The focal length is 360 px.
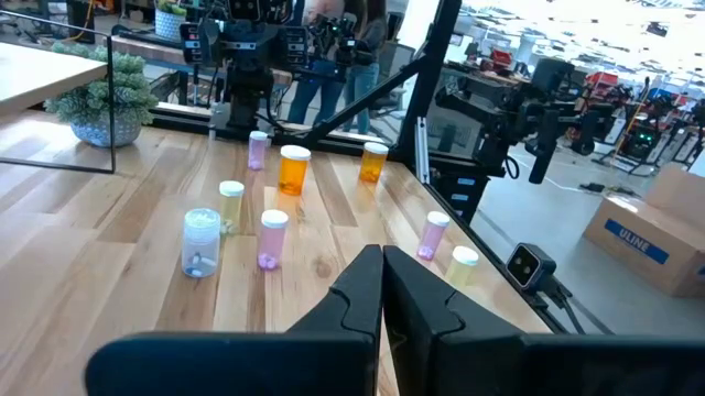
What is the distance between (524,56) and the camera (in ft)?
11.573

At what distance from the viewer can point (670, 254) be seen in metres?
2.223

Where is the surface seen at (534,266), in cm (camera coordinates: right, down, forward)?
(22.5, 8.2, 44.5)

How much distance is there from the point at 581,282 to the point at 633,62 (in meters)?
2.718

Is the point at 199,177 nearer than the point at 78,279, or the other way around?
the point at 78,279

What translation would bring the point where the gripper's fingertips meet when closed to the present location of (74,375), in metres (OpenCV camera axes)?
(-0.208, 0.104, 0.139)

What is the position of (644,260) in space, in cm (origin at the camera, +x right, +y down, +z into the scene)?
(192.4, 39.0, 234.0)

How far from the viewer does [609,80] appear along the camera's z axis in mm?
3540

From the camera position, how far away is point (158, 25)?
1764 millimetres

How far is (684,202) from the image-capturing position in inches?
96.83

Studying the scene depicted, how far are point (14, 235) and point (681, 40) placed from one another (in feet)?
15.522

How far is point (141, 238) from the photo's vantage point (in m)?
0.391

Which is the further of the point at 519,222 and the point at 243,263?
the point at 519,222

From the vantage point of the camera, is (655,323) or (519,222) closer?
(655,323)

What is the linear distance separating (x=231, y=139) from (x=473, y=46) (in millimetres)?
3503

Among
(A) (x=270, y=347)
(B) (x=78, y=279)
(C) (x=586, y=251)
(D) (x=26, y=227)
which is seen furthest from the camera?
(C) (x=586, y=251)

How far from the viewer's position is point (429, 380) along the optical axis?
2.46 inches

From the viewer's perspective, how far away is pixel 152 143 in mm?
616

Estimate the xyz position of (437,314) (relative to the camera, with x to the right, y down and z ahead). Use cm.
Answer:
(1.5, 2.1, 6.5)

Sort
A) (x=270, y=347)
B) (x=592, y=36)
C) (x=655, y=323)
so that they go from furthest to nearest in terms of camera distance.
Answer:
(x=592, y=36) > (x=655, y=323) > (x=270, y=347)

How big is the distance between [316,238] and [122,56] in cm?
39.9

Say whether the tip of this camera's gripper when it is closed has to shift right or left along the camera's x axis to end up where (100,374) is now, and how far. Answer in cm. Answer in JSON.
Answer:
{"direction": "left", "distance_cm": 3.5}

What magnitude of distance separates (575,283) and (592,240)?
81.1cm

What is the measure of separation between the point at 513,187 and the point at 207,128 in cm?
305.6

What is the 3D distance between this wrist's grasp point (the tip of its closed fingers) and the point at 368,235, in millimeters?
402

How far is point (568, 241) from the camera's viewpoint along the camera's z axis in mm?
2491

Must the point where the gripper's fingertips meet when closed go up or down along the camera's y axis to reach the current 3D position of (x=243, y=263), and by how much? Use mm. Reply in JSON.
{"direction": "down", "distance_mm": 50}
